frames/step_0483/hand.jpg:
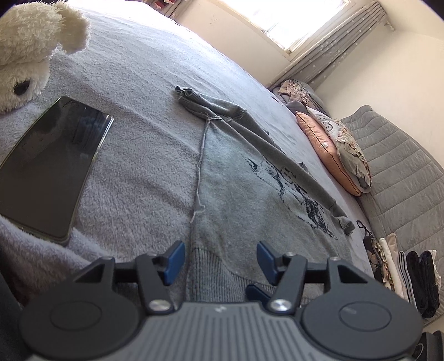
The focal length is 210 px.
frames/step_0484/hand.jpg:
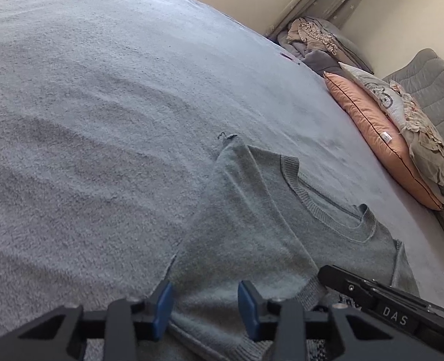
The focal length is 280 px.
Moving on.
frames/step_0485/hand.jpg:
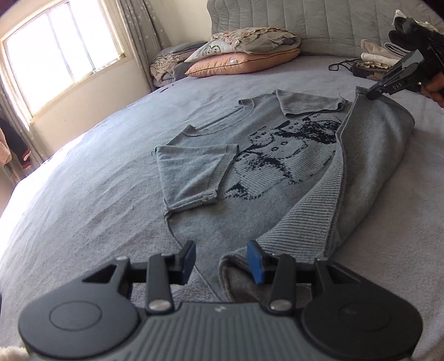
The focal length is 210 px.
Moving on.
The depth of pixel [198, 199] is 26.5 cm.
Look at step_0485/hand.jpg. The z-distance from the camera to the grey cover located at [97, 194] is 40.9 cm.
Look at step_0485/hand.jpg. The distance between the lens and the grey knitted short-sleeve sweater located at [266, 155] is 31.4 cm.
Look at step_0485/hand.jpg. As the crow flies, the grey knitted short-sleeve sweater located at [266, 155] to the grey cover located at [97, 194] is 36.6 cm.
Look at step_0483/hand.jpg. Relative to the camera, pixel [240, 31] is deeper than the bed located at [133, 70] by 166.3 cm.
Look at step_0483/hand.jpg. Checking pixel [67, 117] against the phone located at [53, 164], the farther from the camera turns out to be pixel [67, 117].
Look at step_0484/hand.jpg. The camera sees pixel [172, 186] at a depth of 23.3 cm.
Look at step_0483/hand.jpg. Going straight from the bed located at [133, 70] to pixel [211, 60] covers 71.2 cm.
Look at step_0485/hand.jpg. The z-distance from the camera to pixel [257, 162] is 30.8 cm.
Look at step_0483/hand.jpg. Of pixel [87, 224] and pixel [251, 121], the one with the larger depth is pixel [251, 121].
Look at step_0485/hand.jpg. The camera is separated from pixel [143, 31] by 178.3 cm.
